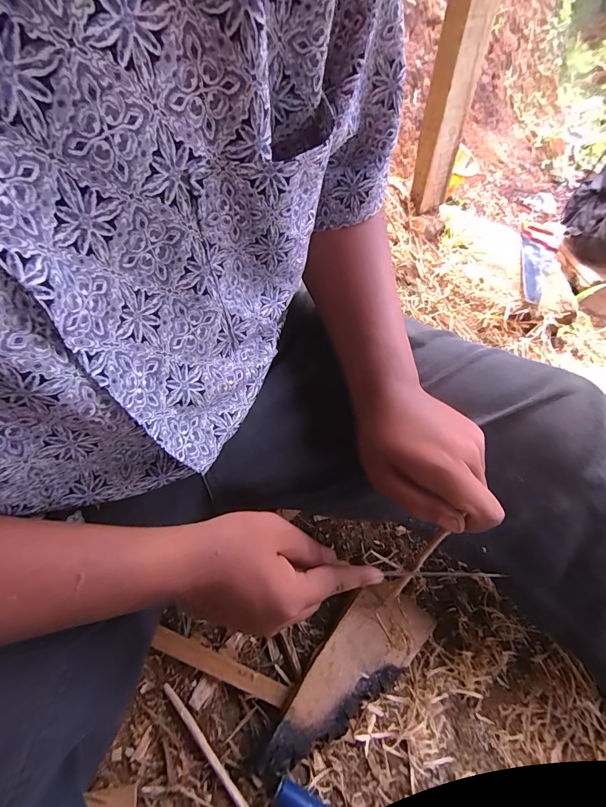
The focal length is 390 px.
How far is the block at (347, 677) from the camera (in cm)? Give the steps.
Edge pixels: (407, 596), (278, 774)
True size ≈ 22.0 cm
Apparent size = √((407 − 278)² + (774 − 596)²) = 220 px
Distance from the camera = focal length × true size / apparent size = 390 × 22.0 / 220 = 39.0 cm
